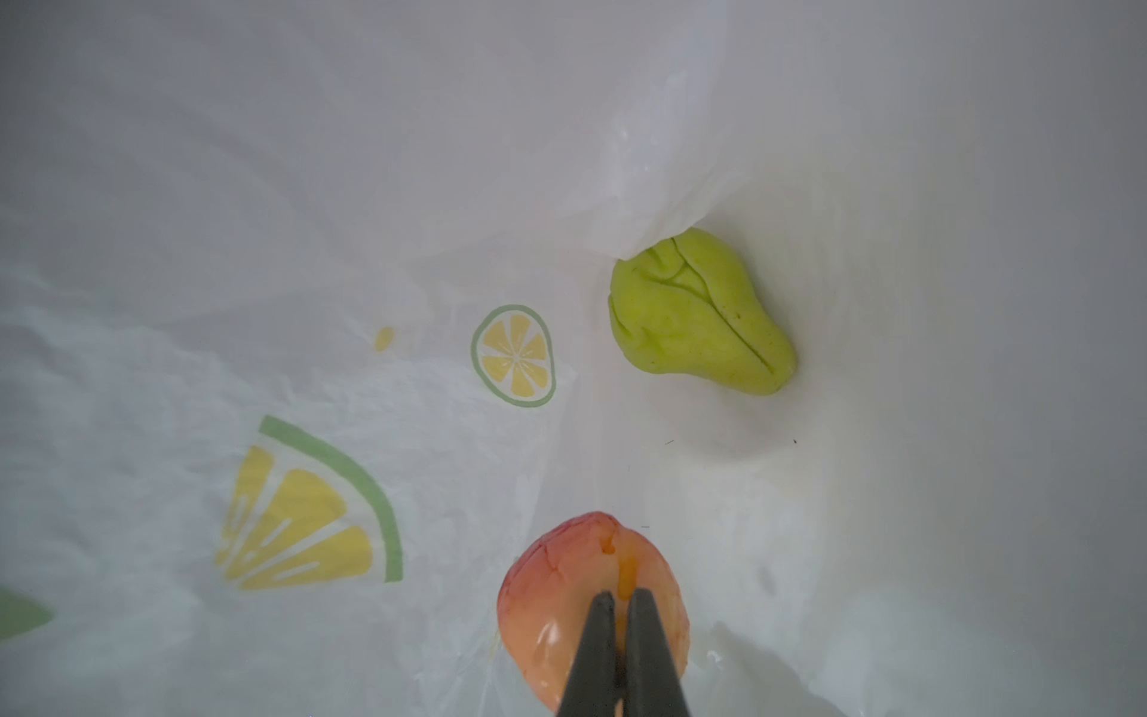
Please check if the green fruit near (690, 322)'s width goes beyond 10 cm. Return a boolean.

false

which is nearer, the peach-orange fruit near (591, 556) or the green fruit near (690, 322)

the peach-orange fruit

